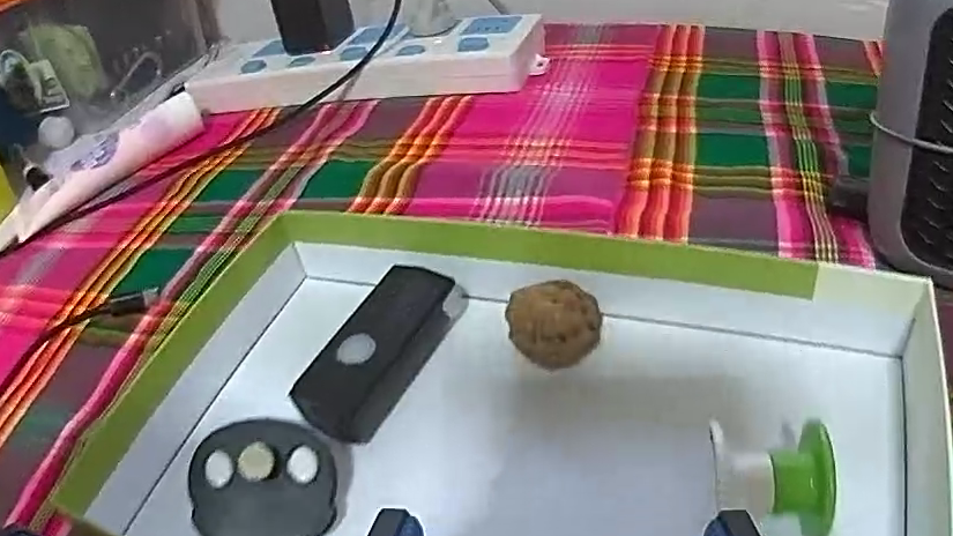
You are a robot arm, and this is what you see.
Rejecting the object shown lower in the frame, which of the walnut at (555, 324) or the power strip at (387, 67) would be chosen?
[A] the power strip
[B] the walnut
[A]
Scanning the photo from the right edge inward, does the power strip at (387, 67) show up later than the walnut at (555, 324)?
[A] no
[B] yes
[B]
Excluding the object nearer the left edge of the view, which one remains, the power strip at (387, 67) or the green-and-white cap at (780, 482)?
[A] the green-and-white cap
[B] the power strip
[A]
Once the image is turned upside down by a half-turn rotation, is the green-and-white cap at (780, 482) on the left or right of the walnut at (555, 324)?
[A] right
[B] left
[B]
